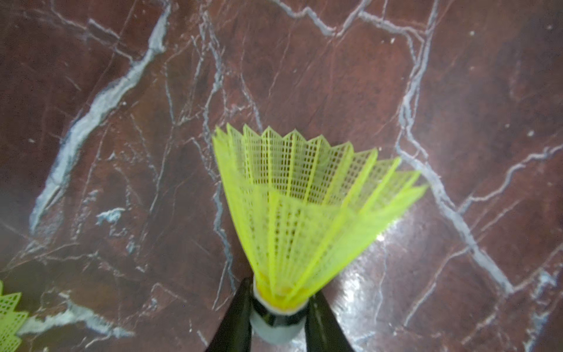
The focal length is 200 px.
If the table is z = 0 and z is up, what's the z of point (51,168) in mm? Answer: ~0 mm.
